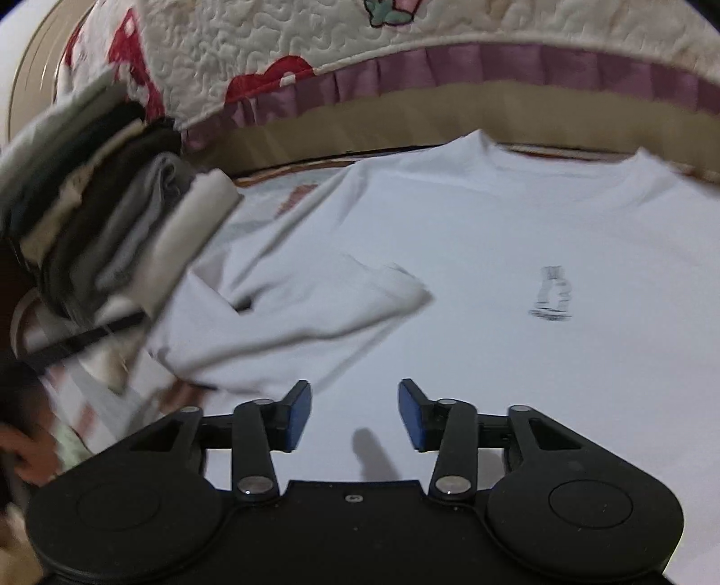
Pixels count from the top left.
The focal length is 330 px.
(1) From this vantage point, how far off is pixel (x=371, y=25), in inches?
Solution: Close to 10.1 in.
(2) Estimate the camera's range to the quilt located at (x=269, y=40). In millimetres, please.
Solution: 306 mm, roughly.
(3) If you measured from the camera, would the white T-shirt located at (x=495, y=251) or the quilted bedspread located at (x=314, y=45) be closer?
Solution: That would be the white T-shirt.
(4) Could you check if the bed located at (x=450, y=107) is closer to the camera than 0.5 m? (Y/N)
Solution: Y
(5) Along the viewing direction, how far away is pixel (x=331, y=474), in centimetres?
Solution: I'd estimate 19.1 cm.
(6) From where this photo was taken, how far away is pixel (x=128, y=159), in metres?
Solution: That's 0.367 m.
